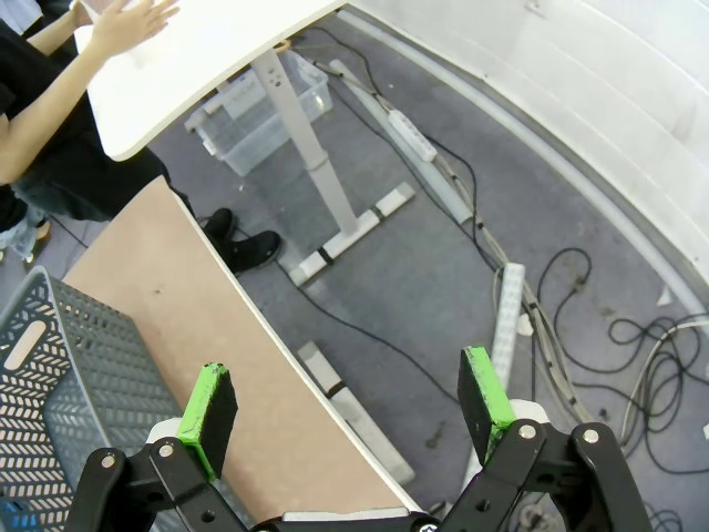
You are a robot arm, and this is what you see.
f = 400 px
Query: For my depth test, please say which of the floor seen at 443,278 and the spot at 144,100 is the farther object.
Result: The floor seen at 443,278.
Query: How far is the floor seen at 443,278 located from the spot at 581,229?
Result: 0.50 m.
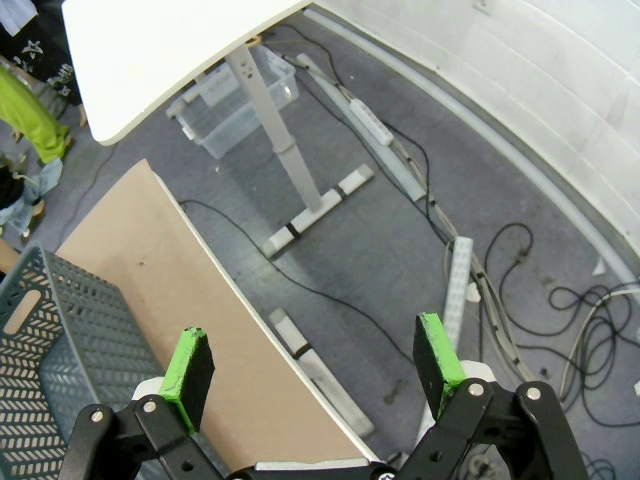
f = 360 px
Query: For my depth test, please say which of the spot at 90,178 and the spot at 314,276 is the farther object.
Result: The spot at 90,178.
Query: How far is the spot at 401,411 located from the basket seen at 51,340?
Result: 1.04 m.
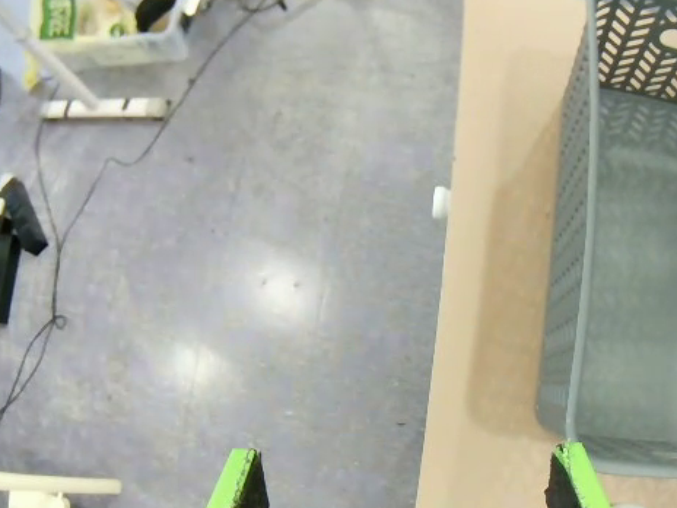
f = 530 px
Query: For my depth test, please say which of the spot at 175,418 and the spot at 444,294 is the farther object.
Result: The spot at 175,418.
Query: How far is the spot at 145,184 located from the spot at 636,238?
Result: 1.36 m.
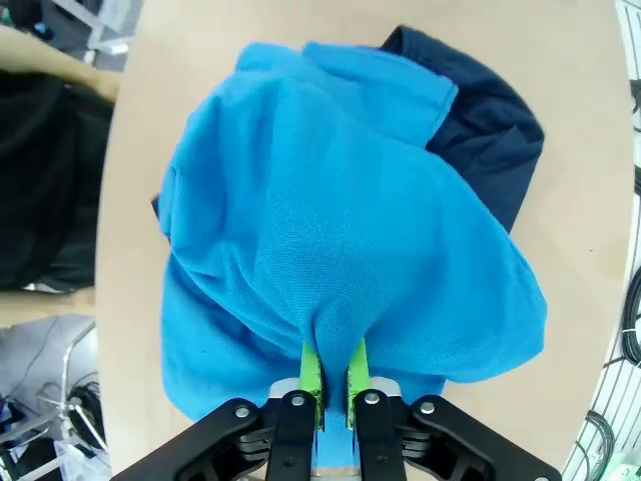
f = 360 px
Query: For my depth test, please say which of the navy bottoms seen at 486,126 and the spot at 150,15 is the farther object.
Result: The spot at 150,15.
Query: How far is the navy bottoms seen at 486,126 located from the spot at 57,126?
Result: 0.50 m.
